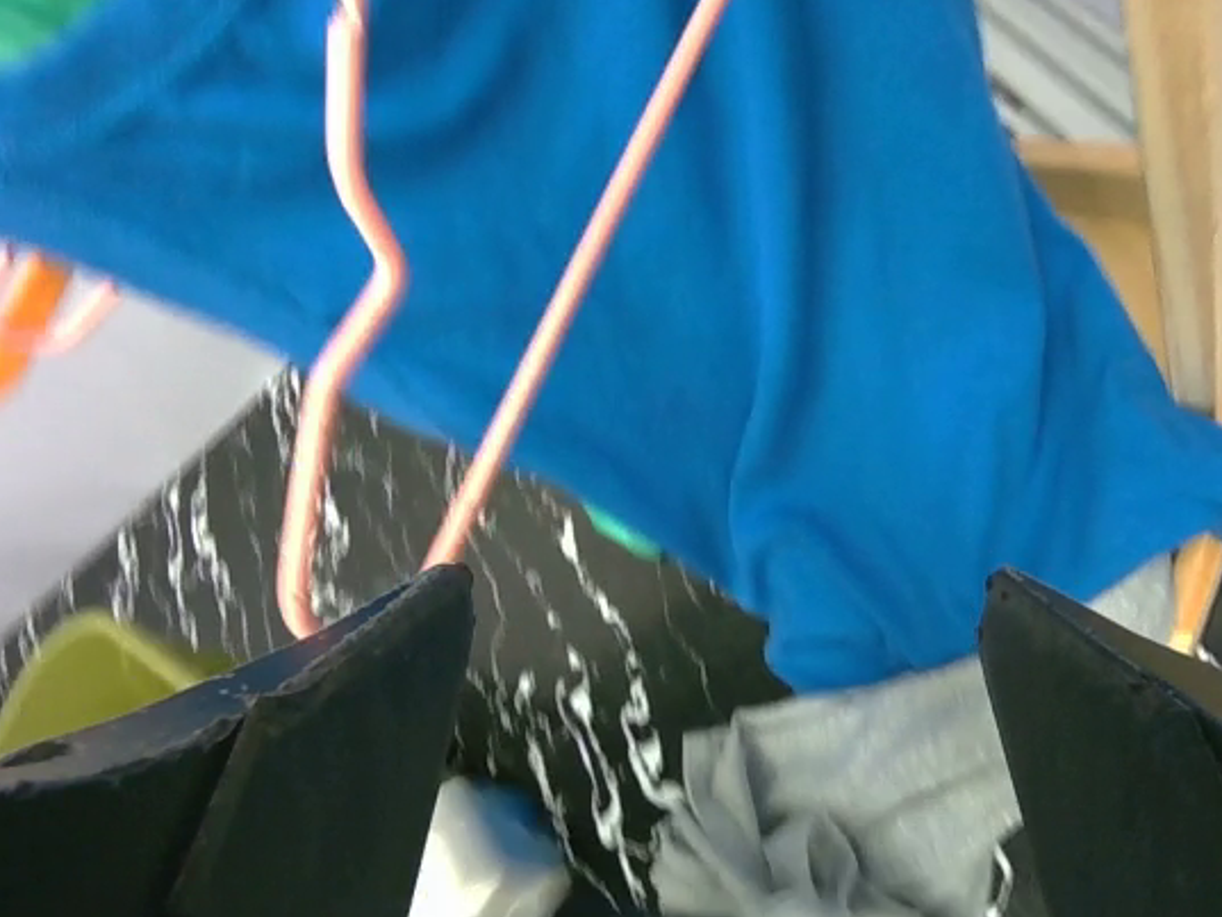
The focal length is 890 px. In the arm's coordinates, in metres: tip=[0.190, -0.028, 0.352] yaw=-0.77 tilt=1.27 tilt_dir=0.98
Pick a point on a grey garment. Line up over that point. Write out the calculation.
Grey garment: at (843, 820)
Spot straight below the gripper: (1061, 722)
Gap right in the image ~ -0.103 m
Gap up in the image ~ -0.045 m
Image right, in the arm's axes = (cos(yaw), sin(yaw)) = (cos(-0.77), sin(-0.77)) = (0.718, -0.696)
Image up, in the arm's axes = (-sin(yaw), cos(yaw)) = (0.696, 0.718)
Move = gap right * image right + gap up * image up = -0.103 * (0.718, -0.696) + (-0.045) * (0.696, 0.718) = (-0.105, 0.039) m
Target = tip + move = (0.190, -0.028) + (-0.105, 0.039) = (0.085, 0.011) m
Distance to move = sqrt((-0.105)**2 + 0.039**2) = 0.112 m
Lined up already (within 0.02 m)? 0.112 >= 0.02, so no
